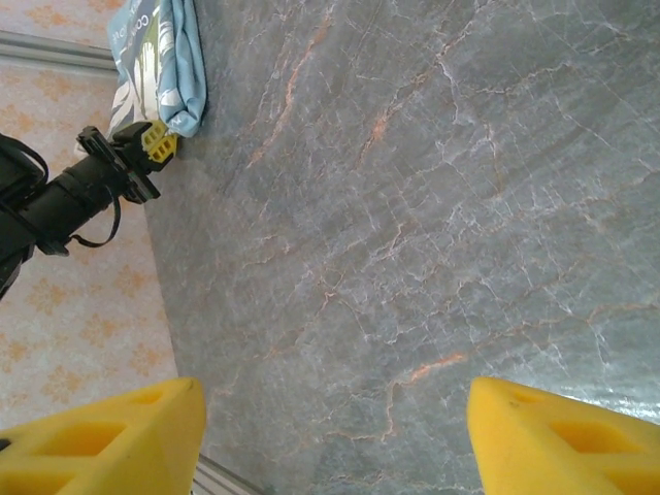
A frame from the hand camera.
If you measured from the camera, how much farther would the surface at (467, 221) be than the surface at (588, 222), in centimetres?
4.9

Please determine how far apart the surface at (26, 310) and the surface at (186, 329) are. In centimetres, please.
24.3

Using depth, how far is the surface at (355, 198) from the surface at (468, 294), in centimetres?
11.4

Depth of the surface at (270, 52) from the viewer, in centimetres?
37.1

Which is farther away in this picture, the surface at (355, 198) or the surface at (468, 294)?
surface at (355, 198)

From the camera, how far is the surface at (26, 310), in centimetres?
61.2

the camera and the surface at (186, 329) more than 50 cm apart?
yes

